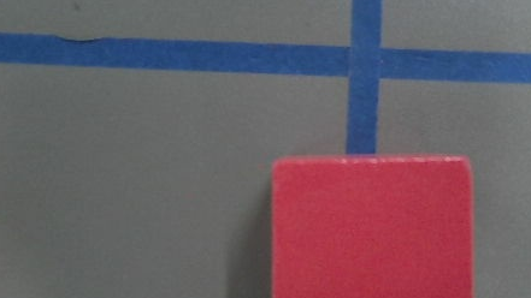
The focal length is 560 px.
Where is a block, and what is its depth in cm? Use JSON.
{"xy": [372, 231], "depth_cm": 13.6}
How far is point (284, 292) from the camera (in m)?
0.137
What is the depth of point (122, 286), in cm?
18.7
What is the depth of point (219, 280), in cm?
18.6
